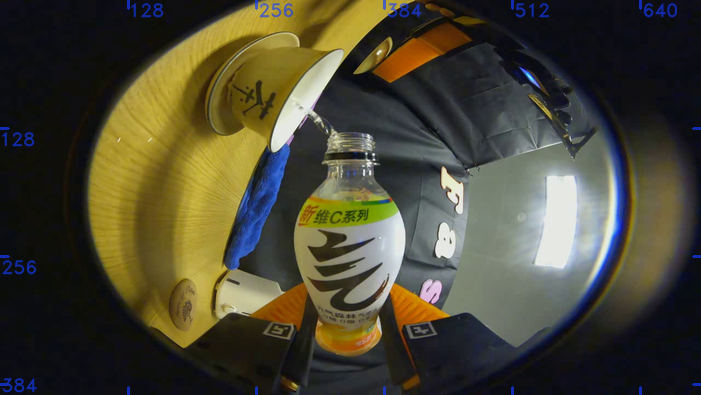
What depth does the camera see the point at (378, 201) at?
8.2 centimeters
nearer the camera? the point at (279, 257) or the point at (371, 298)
the point at (371, 298)
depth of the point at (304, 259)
8.2 centimeters
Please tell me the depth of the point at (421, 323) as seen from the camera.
6.4 centimeters
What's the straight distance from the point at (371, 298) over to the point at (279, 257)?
67.5 centimeters
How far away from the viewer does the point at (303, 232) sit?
8.0 centimeters
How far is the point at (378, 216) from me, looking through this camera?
7.8 centimeters
